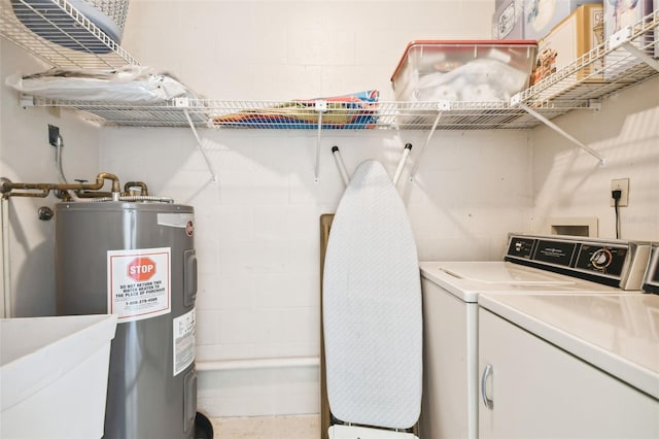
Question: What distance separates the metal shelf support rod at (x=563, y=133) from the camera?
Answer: Around 123.9 centimeters.

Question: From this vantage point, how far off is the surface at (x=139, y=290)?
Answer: Roughly 108.6 centimeters.

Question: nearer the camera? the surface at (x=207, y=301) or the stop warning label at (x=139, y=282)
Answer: Should be the stop warning label at (x=139, y=282).

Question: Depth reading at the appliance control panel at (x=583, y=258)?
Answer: Looks like 109.9 centimeters.

